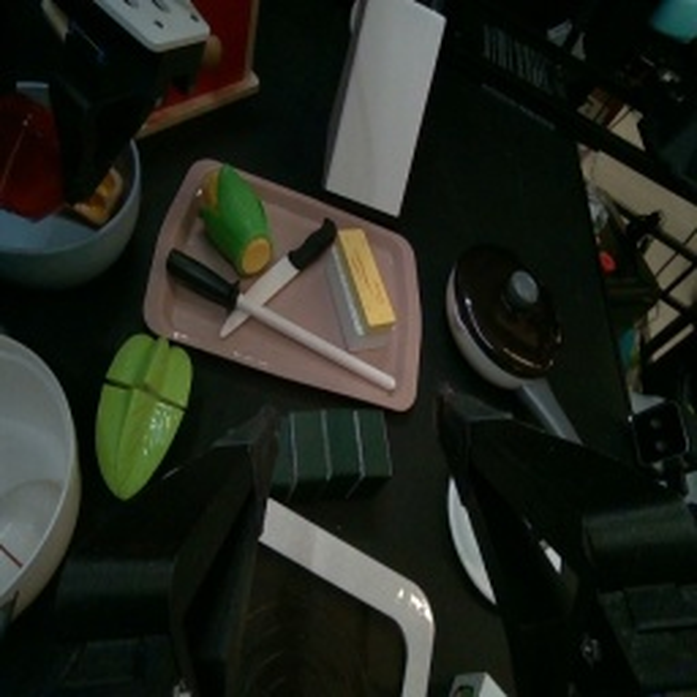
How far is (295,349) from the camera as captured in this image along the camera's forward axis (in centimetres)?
36.9

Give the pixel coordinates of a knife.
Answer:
(260, 295)

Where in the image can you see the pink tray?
(379, 355)

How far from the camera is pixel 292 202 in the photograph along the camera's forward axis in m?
0.437

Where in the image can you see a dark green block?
[328,447]

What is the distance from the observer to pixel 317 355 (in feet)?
1.223

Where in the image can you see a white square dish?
(341,600)
